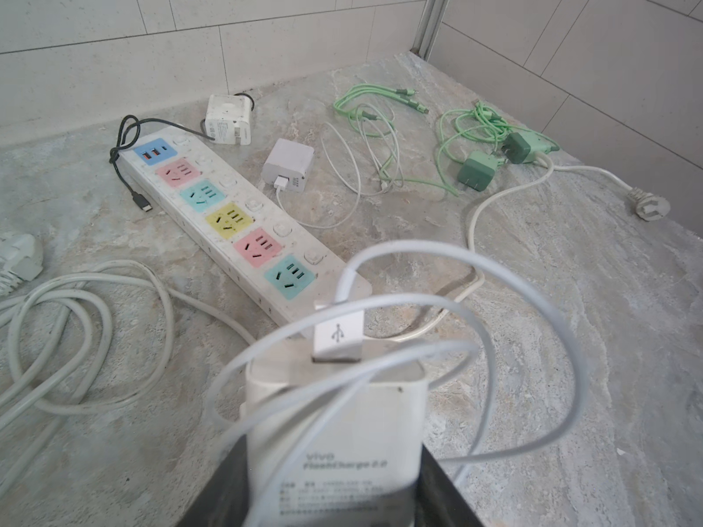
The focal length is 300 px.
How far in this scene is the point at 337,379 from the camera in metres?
0.068

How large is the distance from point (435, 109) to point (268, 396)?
582 mm

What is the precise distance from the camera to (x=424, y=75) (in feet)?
2.030

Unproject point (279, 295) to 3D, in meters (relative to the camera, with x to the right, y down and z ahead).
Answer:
(-0.062, 0.026, 0.245)

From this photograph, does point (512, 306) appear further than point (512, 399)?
Yes

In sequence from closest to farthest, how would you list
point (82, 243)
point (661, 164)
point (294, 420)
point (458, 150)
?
point (294, 420)
point (82, 243)
point (458, 150)
point (661, 164)

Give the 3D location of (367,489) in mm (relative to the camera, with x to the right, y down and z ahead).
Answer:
(4, 53, 72)

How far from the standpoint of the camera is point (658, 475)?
0.260m

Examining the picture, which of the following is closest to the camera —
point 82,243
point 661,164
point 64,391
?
point 64,391

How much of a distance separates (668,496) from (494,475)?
150 millimetres

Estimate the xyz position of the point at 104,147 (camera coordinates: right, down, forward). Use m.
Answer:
(-0.304, -0.134, 0.345)

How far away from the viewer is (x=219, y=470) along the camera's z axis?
7.0 centimetres

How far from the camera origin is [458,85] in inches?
24.40

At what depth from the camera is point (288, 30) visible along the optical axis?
0.495 metres

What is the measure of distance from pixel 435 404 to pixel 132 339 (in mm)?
262

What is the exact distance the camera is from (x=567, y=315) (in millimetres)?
339

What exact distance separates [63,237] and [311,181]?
0.877 feet

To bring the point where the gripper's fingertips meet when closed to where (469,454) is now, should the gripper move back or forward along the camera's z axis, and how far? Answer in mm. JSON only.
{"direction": "forward", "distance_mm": 122}

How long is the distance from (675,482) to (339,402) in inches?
14.20

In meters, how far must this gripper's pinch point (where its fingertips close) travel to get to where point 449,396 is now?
0.199

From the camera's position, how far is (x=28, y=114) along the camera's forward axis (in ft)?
1.096

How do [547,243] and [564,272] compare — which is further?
[547,243]

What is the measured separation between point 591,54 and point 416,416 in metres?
0.687

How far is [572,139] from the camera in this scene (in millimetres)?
593

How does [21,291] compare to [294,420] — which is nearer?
[294,420]

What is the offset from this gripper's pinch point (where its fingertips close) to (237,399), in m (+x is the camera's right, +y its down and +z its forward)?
(-0.082, 0.045, 0.130)

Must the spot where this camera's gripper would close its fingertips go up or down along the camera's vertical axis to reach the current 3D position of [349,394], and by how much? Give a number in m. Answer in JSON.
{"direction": "up", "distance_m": 0.027}
